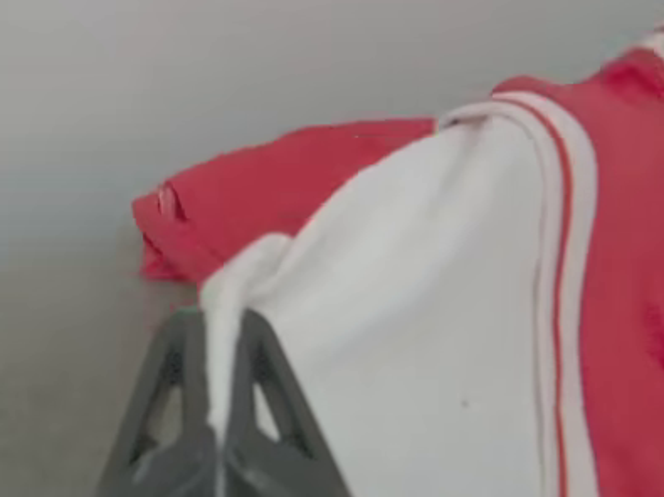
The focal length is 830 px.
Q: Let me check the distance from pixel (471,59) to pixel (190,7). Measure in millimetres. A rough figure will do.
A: Around 164 millimeters.
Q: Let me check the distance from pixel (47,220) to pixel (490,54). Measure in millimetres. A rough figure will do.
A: Around 259 millimeters.
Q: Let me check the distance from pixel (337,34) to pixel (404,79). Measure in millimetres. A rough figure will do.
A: Around 55 millimeters.
